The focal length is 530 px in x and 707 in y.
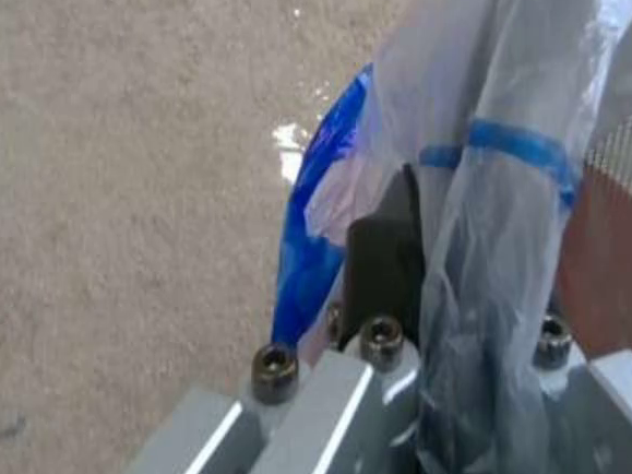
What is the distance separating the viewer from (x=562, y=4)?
0.287 ft

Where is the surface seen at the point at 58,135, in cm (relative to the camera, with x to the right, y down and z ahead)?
(-17.3, -5.2, 38.3)

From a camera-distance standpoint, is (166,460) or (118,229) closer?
(166,460)

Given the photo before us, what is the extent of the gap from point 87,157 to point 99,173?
0.01 m

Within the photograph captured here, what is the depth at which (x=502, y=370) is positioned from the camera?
3.54 inches

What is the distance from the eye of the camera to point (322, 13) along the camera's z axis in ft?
1.56

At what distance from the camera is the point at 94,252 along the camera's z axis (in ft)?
1.24

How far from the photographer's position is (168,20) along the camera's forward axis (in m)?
0.42

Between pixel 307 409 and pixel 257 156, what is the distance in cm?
36.0

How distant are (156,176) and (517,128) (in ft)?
1.14

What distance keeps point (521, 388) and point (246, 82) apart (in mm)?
379

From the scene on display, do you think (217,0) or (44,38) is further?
(217,0)

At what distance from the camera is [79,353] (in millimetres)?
366

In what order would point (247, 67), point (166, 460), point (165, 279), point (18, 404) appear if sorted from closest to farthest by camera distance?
point (166, 460), point (18, 404), point (165, 279), point (247, 67)

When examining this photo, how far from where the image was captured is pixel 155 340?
0.38 metres

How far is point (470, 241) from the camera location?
9.5 centimetres

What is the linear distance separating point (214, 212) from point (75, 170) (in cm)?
9.4

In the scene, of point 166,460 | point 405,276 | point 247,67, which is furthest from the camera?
point 247,67

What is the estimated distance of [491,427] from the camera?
0.09 meters

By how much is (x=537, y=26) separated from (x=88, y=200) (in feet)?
1.15

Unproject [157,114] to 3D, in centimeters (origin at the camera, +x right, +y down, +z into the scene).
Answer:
(-11.5, -6.9, 40.9)

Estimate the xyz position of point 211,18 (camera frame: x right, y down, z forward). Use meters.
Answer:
(-0.082, -0.133, 0.437)
